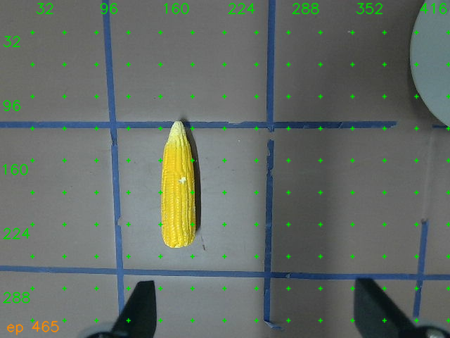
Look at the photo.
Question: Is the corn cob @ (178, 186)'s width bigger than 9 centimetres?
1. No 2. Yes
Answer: 1. No

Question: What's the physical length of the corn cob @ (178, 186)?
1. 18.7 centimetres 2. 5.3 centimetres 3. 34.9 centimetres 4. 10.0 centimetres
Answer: 1. 18.7 centimetres

